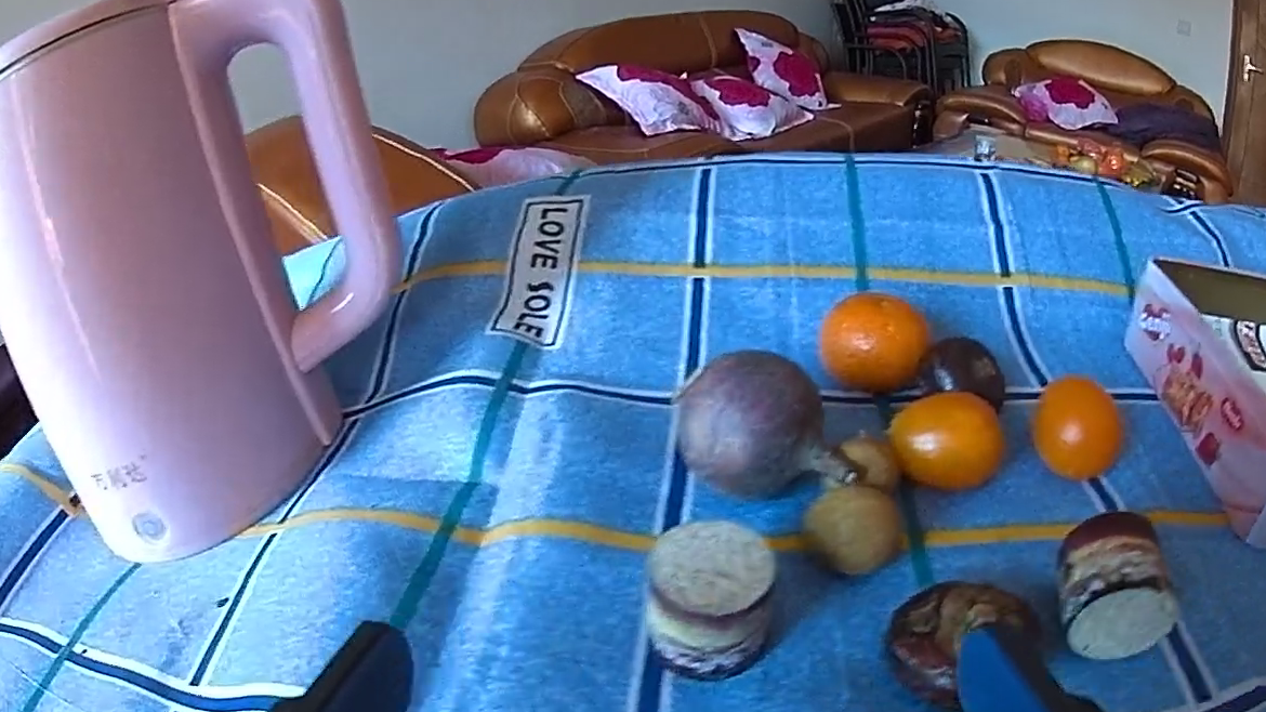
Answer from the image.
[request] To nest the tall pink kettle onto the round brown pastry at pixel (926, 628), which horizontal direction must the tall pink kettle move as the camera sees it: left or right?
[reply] right
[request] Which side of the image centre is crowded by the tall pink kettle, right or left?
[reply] left
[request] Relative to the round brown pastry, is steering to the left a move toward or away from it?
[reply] away from
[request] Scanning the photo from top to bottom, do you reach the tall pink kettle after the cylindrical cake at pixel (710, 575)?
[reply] no
